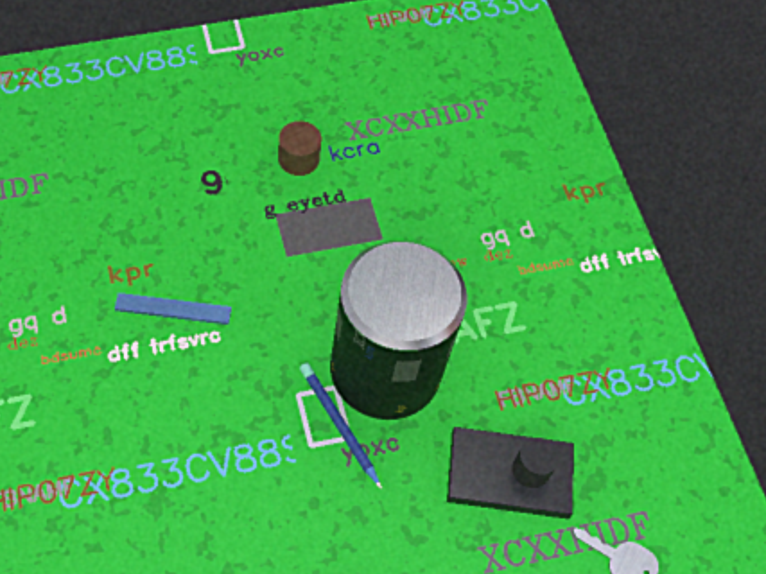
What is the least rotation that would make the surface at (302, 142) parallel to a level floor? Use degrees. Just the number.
1

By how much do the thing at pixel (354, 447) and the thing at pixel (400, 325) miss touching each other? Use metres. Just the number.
0.006

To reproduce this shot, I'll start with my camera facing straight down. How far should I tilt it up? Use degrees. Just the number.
30

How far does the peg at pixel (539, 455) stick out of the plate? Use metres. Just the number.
0.025

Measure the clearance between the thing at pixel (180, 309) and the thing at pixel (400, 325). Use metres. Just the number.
0.073

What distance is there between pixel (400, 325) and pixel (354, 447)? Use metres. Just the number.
0.110

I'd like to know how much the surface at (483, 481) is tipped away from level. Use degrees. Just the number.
0

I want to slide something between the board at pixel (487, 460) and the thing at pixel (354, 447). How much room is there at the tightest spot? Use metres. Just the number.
0.042

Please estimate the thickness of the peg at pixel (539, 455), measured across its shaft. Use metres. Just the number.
0.024

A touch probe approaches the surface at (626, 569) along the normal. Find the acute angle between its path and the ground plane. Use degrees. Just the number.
90

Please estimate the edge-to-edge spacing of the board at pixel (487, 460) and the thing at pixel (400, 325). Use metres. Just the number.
0.023

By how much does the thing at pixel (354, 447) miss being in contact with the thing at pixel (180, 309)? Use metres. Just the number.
0.058

